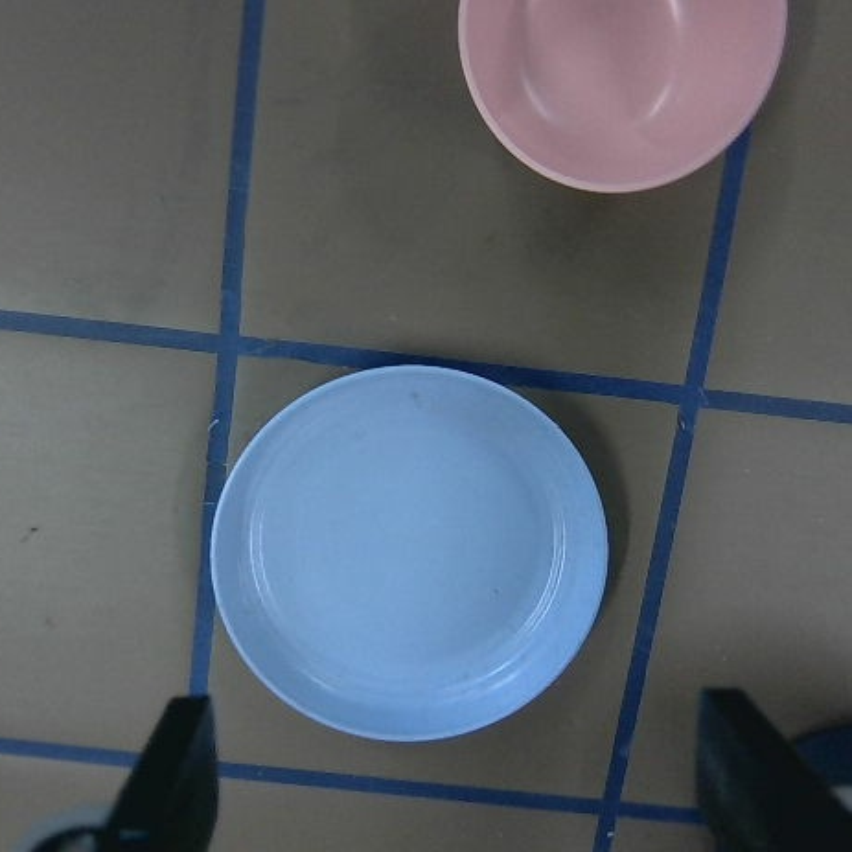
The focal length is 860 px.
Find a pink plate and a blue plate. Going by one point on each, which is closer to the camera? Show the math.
Pink plate: pixel (615, 78), depth ≈ 40.1 cm
Blue plate: pixel (411, 547), depth ≈ 45.5 cm
Depths: 40.1 < 45.5
Closer to the camera: pink plate
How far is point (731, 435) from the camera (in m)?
0.444
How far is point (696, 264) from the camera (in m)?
0.427
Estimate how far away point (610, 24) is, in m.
0.396
